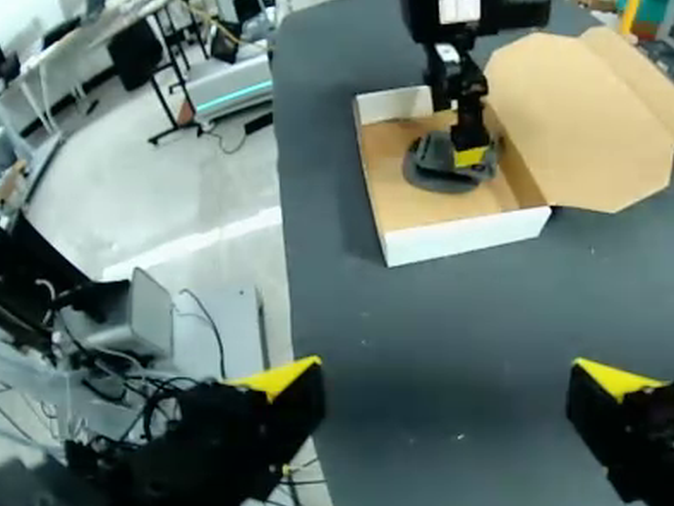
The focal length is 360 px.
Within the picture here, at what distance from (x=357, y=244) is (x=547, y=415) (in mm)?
217

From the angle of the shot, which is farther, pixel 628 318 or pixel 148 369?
pixel 148 369

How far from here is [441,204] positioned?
0.328 metres

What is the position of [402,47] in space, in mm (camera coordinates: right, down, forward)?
(88, -332, 508)

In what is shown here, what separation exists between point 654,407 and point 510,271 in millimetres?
249

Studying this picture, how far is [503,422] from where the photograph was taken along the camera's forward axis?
0.726ft

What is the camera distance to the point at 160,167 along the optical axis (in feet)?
5.703

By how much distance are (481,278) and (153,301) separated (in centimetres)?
103.4

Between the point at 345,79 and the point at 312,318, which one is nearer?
the point at 312,318

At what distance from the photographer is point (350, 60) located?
1.660 ft

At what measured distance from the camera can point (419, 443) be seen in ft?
0.755

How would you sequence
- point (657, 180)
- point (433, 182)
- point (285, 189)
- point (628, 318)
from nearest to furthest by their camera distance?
point (657, 180) → point (628, 318) → point (433, 182) → point (285, 189)

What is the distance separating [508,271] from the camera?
0.281 metres

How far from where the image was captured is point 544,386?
0.741 ft

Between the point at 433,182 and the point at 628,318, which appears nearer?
the point at 628,318

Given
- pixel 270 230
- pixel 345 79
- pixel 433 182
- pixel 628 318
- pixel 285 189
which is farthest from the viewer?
pixel 270 230

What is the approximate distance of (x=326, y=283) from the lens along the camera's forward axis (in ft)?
1.026

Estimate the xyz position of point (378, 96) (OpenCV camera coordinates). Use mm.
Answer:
(41, -179, 387)

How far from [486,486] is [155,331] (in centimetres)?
102.6

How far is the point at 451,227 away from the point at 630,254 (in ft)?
0.610

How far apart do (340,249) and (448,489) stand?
8.67 inches

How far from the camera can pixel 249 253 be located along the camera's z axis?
131.4 cm

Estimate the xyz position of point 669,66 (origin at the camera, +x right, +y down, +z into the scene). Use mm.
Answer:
(2133, -1281, 1372)
